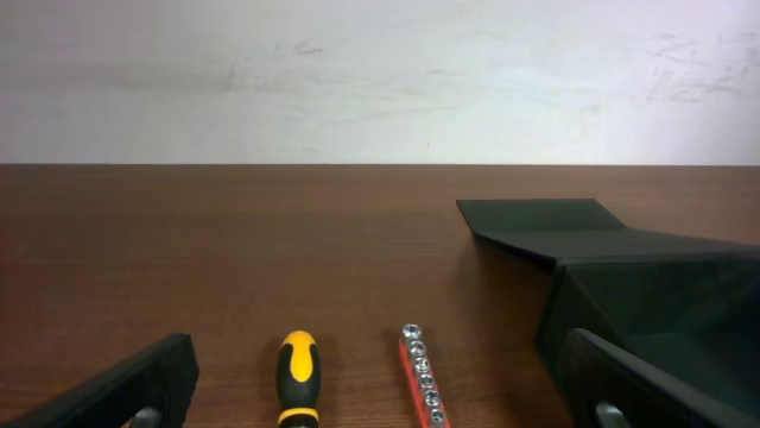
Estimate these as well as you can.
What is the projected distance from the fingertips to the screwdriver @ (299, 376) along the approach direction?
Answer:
4.2 in
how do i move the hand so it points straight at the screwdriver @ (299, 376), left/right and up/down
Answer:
left by 2.0 in / down by 5.1 in
